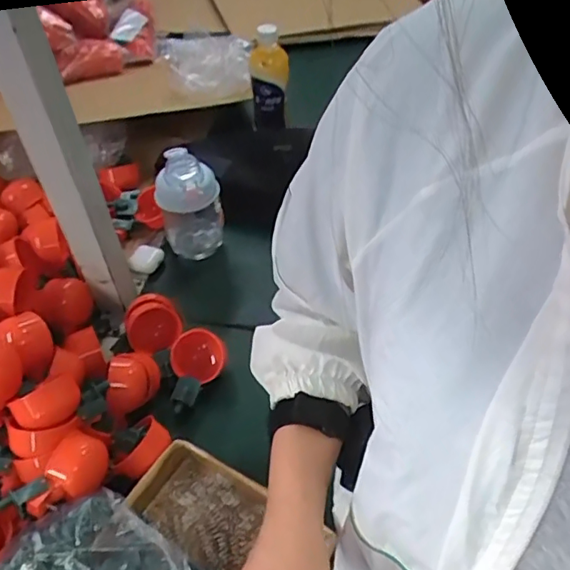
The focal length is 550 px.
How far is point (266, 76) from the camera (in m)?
0.822
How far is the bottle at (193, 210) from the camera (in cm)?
76.4
